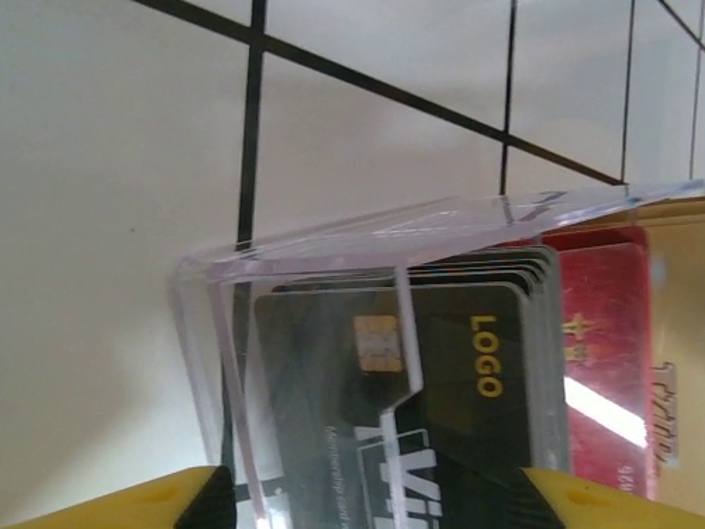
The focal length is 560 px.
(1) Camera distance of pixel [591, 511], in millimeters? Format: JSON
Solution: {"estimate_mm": 72}
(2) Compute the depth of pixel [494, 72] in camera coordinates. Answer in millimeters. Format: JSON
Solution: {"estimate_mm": 185}
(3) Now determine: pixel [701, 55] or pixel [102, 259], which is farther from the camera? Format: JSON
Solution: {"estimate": "pixel [701, 55]"}
